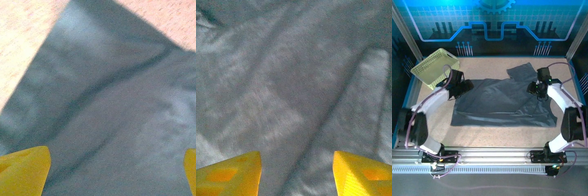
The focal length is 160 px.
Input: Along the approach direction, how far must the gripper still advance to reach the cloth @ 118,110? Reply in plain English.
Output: Roughly 0.123 m ahead of the tips.
